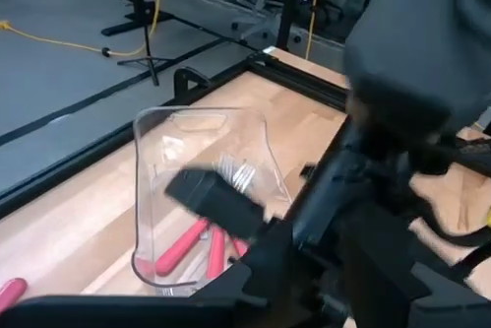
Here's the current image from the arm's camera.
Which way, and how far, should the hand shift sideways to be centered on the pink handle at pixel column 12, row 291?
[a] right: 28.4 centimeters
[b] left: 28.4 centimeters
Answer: b
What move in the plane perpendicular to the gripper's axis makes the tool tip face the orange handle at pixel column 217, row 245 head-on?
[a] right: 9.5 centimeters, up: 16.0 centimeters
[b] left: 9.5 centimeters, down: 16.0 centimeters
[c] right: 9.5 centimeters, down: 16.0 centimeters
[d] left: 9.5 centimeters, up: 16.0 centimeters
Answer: b
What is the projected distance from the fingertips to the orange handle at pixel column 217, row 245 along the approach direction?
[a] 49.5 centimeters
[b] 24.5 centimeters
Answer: b
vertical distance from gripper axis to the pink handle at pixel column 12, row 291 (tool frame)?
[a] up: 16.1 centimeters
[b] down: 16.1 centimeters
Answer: b
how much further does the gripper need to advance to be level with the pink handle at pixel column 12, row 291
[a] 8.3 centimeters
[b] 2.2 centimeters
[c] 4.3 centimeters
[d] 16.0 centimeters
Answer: d
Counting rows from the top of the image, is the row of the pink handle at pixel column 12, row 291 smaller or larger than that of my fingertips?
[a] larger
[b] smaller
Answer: a
